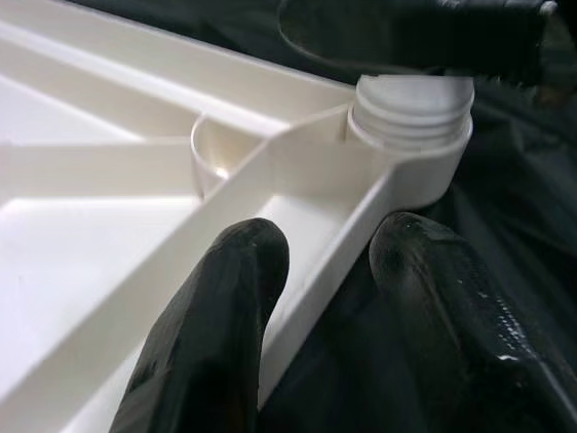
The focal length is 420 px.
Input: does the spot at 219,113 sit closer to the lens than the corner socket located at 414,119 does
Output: nope
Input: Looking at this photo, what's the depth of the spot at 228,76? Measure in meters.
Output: approximately 0.190 meters
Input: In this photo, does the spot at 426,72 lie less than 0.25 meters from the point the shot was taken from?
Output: yep
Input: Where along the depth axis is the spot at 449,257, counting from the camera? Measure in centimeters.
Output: approximately 7.0 centimeters
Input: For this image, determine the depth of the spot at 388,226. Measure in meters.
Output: approximately 0.095 meters
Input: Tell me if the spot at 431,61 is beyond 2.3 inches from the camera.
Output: yep
